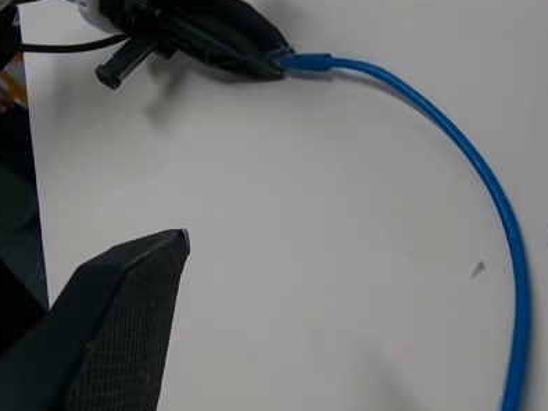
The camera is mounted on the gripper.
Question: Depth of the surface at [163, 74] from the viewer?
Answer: 36.3 centimetres.

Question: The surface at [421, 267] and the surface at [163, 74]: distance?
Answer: 22.7 centimetres.

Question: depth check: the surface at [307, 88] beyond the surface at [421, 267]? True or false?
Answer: True.

